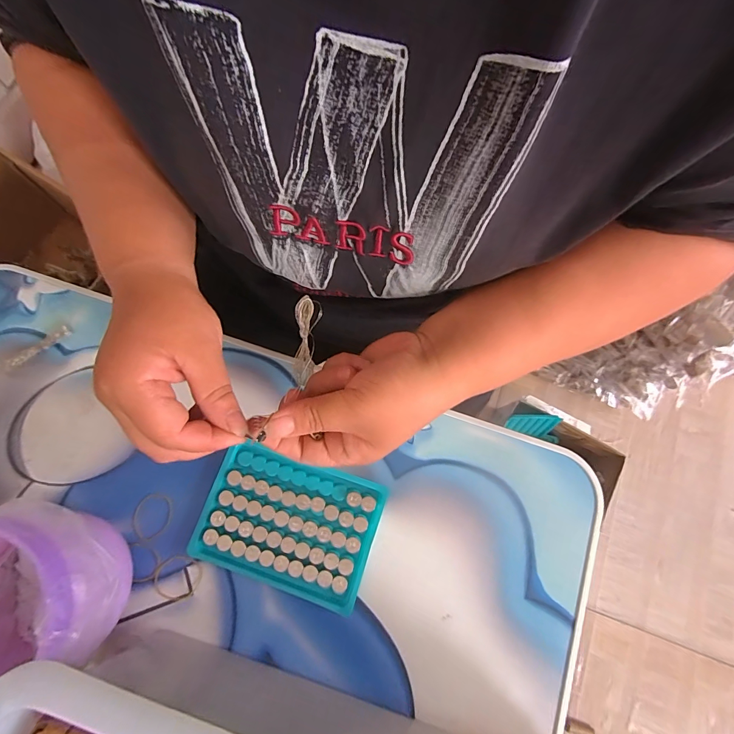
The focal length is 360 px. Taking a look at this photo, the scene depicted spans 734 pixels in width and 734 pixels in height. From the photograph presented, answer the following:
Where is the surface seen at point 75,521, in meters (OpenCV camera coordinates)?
(-0.185, 0.098, 0.230)

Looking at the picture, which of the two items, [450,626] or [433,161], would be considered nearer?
[433,161]

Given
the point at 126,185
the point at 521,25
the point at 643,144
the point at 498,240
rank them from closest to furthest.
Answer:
the point at 521,25 < the point at 643,144 < the point at 498,240 < the point at 126,185

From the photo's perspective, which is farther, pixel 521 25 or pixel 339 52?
pixel 339 52

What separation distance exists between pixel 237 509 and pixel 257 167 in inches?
9.34

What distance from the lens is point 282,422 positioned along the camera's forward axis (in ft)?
0.701

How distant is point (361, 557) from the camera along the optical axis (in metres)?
0.274

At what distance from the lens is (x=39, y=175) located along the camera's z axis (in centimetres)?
54.5

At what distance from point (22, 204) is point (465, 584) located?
0.816 m

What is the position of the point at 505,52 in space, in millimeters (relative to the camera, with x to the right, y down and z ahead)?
(54, -122, 141)

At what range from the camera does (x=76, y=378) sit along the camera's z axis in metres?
0.313

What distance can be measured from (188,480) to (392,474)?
16.5 centimetres

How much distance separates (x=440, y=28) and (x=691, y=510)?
3.481 ft

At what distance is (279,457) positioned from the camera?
298mm

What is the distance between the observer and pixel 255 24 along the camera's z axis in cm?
15.0

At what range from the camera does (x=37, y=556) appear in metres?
0.200

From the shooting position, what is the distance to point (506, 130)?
15.3 centimetres

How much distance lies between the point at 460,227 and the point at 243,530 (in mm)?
260

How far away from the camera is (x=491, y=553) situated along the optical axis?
0.933 ft

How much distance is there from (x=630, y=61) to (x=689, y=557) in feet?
3.393

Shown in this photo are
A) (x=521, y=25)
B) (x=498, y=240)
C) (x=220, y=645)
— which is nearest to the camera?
(x=521, y=25)

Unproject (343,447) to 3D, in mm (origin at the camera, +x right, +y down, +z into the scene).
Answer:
(-15, 51, 232)

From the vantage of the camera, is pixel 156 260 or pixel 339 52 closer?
pixel 339 52
